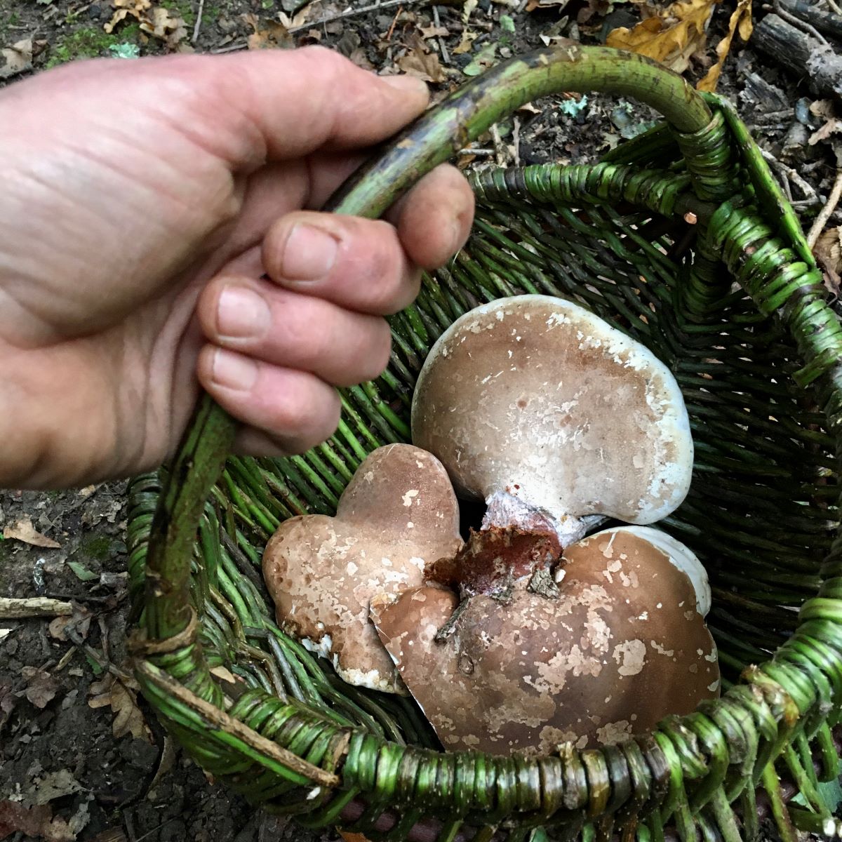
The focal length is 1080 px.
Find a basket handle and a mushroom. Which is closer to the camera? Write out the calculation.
Basket handle: pixel (373, 205), depth ≈ 36.9 cm
Mushroom: pixel (556, 643), depth ≈ 44.2 cm
Comparison: 36.9 < 44.2
Closer: basket handle
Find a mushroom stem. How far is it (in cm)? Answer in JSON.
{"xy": [535, 518], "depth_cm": 50.1}
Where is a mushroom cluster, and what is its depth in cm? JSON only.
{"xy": [530, 551], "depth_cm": 47.0}
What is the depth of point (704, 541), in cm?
52.7
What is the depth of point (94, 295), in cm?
40.8
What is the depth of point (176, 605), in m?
0.373
